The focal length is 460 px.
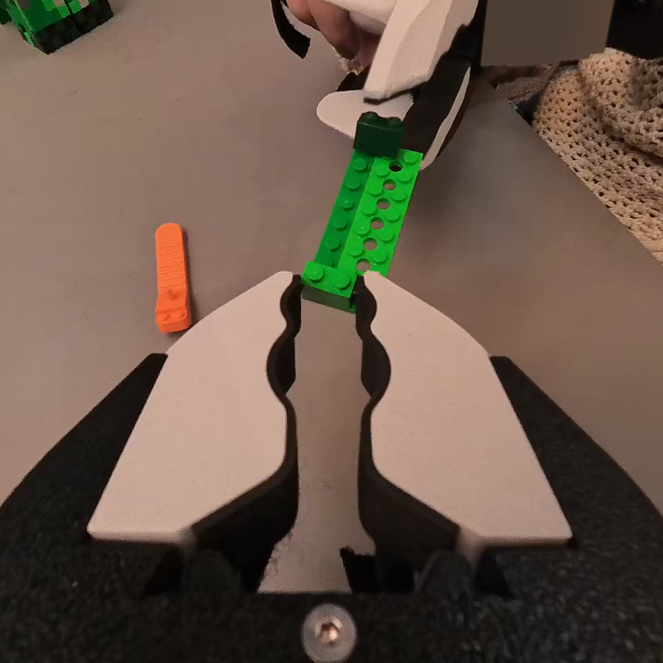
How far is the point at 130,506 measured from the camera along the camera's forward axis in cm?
6.7

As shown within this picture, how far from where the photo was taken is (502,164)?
297mm

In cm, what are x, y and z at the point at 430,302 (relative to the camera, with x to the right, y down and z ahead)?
(5.3, -1.7, 25.3)

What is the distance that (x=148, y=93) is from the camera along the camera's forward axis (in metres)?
0.330

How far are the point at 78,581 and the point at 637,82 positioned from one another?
367 millimetres

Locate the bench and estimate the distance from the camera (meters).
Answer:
(70,128), 0.315 meters

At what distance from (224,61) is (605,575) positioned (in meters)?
0.391

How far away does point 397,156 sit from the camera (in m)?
0.159

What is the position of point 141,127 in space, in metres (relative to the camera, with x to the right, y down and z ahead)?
(-0.133, -0.143, 0.315)

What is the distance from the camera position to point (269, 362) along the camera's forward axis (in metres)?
0.093

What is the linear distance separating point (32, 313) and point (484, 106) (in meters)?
0.317

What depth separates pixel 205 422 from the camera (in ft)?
0.262

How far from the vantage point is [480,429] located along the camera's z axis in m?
0.080

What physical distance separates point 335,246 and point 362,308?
40mm

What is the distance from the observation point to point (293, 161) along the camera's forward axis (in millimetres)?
300
